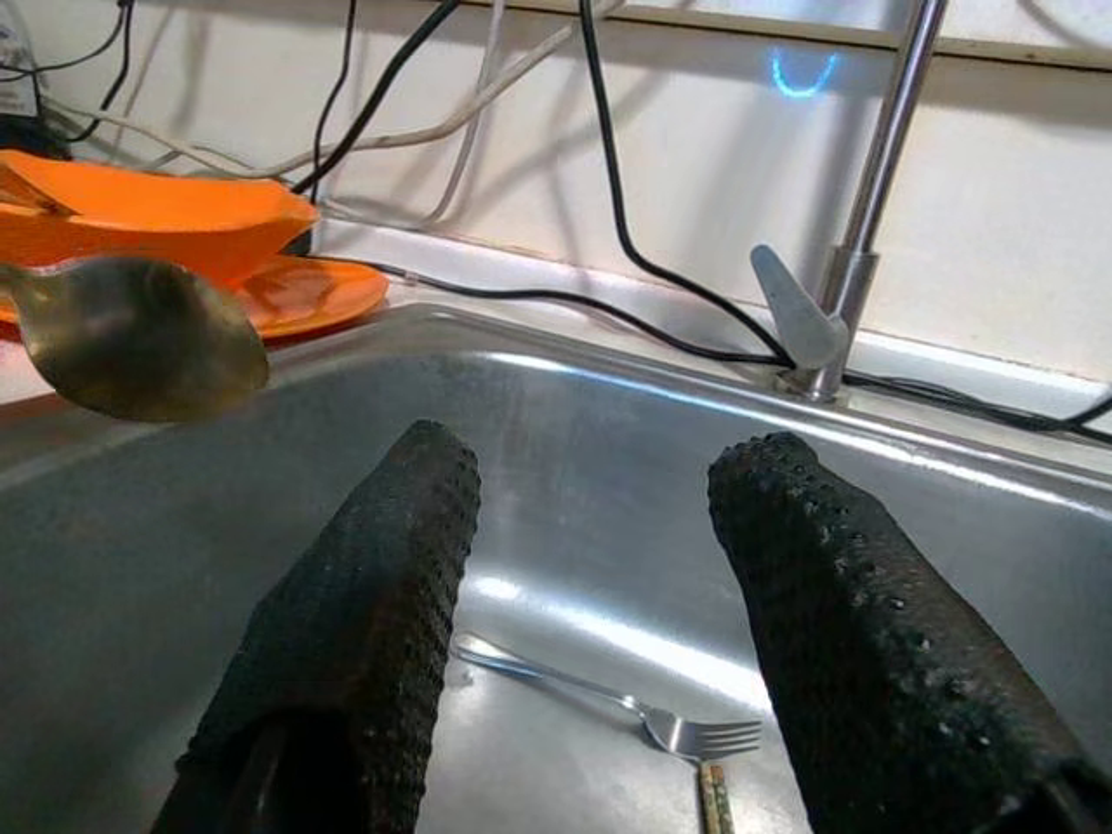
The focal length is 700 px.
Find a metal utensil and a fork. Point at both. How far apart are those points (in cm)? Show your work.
Metal utensil: pixel (136, 339), depth ≈ 17.5 cm
Fork: pixel (688, 739), depth ≈ 38.9 cm
Offset in the image plane ≈ 27.3 cm
Depth offset = 38.9 - 17.5 = 21.4 cm
Total distance = sqrt(offset in the image plane^2 + depth offset^2) = sqrt(27.3^2 + 21.4^2) = 34.7 cm
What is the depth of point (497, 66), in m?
0.501
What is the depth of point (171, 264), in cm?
17.9
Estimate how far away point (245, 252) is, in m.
0.356
